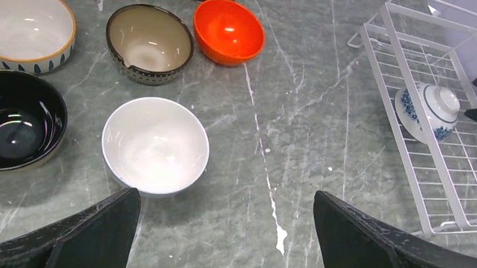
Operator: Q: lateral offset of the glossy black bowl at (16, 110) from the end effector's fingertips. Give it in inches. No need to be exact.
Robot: Left by 9 in.
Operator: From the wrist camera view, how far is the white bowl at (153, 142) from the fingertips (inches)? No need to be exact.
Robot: Roughly 11 in.
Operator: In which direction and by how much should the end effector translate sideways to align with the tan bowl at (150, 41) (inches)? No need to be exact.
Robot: Left by 5 in.
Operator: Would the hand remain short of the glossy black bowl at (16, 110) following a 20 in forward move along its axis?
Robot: No.
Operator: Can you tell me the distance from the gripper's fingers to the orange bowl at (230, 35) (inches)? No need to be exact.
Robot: Roughly 17 in.
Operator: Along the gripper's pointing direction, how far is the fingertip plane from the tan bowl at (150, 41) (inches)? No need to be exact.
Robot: Roughly 13 in.
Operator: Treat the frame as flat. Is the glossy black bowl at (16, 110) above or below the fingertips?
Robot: Above.
